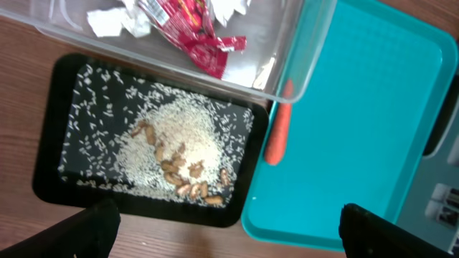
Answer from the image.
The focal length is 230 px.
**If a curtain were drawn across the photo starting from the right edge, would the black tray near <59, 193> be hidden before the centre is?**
no

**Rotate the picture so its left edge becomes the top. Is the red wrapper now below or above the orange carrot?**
above

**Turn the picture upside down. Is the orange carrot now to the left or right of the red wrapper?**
left

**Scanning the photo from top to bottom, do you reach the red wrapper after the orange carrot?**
no

